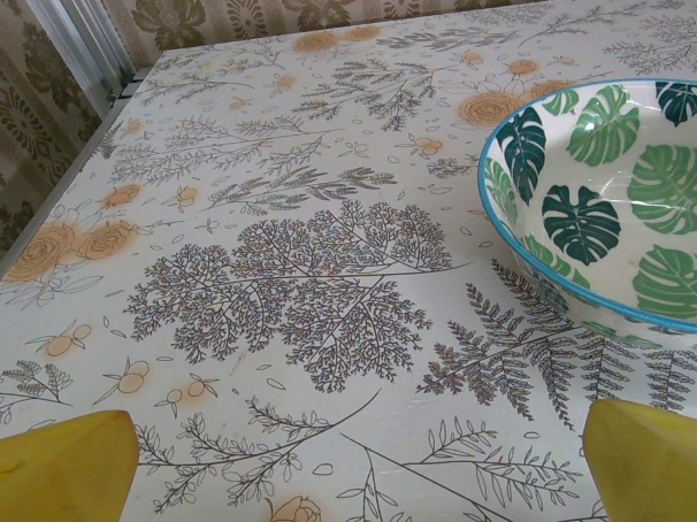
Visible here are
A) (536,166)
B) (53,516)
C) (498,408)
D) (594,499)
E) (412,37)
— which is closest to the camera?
(53,516)

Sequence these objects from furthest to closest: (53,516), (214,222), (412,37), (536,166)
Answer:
1. (412,37)
2. (214,222)
3. (536,166)
4. (53,516)

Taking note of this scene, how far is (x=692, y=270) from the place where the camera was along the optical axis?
0.559 feet

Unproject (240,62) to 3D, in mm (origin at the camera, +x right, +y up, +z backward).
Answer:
(-91, 167, -378)

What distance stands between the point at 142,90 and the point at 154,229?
0.609 ft

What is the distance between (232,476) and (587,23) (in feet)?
1.248

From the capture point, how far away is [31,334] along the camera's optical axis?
214mm

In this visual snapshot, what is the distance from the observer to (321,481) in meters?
0.151

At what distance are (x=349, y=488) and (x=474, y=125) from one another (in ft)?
0.699

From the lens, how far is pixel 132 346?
200 mm

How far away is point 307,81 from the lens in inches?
13.32

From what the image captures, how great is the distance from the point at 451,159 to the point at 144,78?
1.082ft

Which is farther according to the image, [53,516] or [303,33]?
[303,33]

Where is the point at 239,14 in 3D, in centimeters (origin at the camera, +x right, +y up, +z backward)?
(-10.0, 22.6, -41.0)

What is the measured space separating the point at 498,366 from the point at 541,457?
0.034 metres

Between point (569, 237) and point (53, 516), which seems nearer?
point (53, 516)

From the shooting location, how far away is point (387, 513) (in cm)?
14.1

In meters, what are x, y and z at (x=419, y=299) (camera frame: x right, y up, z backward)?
(0.030, -0.017, -0.193)

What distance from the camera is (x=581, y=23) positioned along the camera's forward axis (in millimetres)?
335

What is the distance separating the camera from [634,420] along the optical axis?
78 mm

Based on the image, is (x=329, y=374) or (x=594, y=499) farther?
(x=329, y=374)

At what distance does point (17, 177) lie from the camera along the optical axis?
1.150ft

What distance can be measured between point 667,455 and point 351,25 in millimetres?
424
